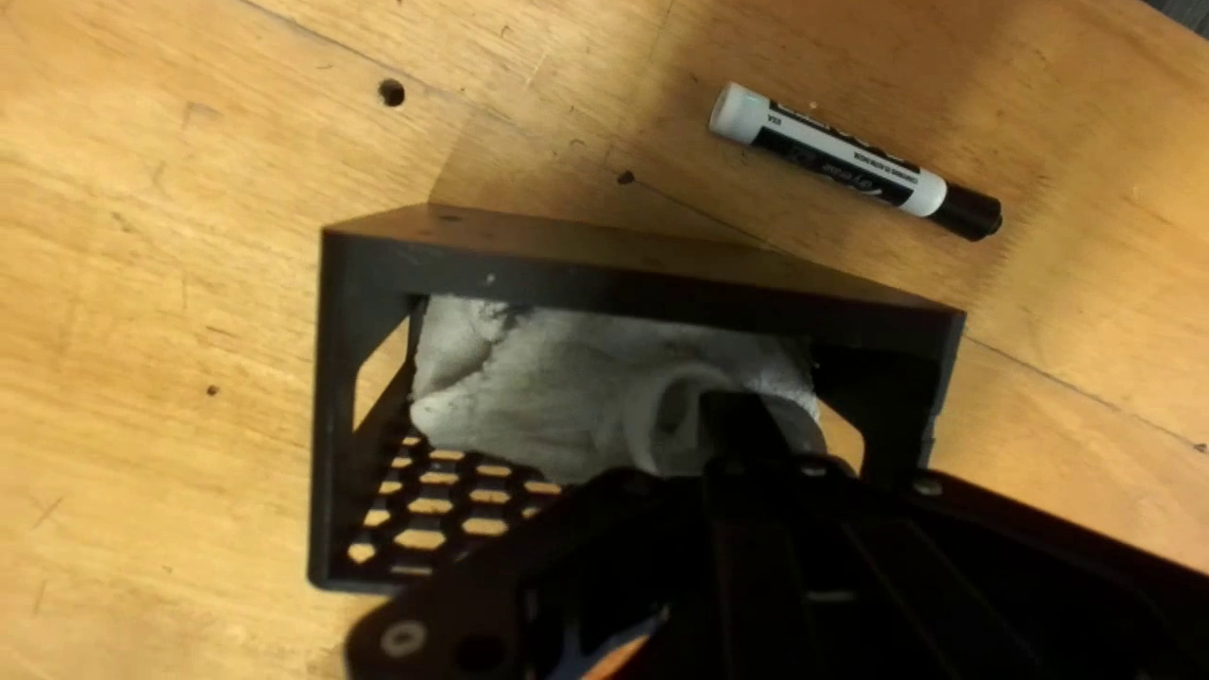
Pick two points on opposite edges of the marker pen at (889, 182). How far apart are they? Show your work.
Physical size ≈ 12.0 cm
Edges: (715, 104), (997, 230)
Apparent size = sqrt((997 - 715)^2 + (230 - 104)^2) = 309 px
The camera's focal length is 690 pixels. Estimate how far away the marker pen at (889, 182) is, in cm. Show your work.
Distance = focal length * physical size / apparent size = 690 * 12.0 / 309 = 26.8 cm
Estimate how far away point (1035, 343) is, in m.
0.30
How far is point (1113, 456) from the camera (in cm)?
31.4
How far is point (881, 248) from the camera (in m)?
0.28
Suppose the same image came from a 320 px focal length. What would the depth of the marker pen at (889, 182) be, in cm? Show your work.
Distance = focal length * physical size / apparent size = 320 * 12.0 / 309 = 12.4 cm
